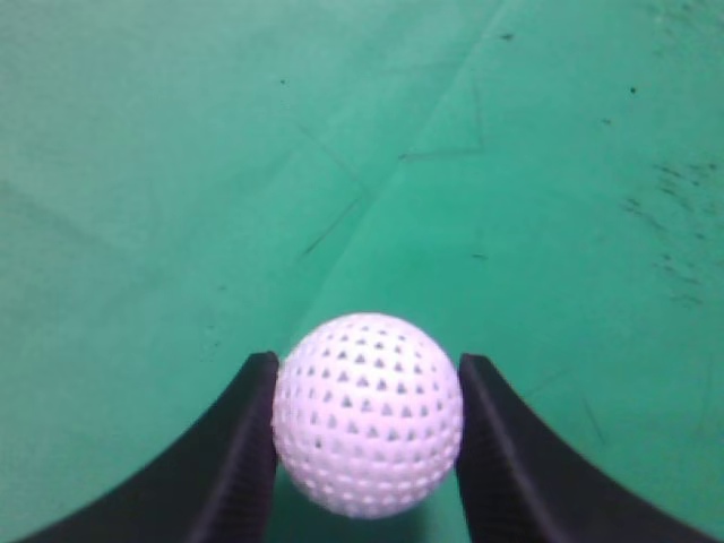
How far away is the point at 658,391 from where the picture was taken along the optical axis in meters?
0.209

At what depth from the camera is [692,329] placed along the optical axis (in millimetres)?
213

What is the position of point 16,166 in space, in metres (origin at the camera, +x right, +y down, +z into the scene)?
(-0.100, -0.025, 0.163)

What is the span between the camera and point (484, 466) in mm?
90

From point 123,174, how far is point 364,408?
0.373 ft

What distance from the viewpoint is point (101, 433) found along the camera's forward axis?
163 millimetres

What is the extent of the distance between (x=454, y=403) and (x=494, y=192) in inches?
4.29

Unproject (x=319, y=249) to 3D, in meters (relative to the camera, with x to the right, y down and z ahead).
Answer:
(-0.014, -0.001, 0.182)

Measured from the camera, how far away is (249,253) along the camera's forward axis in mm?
177

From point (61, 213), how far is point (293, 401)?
0.345 feet

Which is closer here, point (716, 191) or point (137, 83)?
point (137, 83)

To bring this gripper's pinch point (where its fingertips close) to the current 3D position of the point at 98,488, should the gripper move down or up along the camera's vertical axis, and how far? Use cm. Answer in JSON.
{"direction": "down", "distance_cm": 3.6}

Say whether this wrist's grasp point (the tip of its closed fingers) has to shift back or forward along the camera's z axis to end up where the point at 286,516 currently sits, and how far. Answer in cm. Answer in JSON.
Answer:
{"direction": "forward", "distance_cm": 5.1}

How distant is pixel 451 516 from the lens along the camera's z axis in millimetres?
186

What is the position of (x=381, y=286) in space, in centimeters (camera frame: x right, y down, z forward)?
(0.7, 1.1, 18.5)

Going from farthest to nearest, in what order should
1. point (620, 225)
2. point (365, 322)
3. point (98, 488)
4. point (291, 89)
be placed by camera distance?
1. point (620, 225)
2. point (291, 89)
3. point (98, 488)
4. point (365, 322)

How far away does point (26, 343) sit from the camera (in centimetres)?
16.0

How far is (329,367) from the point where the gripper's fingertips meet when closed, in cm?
2.2

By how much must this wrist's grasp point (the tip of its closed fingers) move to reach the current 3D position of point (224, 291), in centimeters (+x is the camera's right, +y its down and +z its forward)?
(-4.5, -2.0, 5.4)

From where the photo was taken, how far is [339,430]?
0.098m

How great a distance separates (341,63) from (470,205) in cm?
6.5

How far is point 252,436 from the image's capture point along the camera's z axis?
0.086 metres

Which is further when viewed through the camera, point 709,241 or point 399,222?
point 709,241

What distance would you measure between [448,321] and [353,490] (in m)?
0.097

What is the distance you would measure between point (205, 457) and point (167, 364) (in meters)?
0.098

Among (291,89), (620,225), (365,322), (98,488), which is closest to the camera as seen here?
(365,322)

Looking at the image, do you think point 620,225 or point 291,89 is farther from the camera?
point 620,225
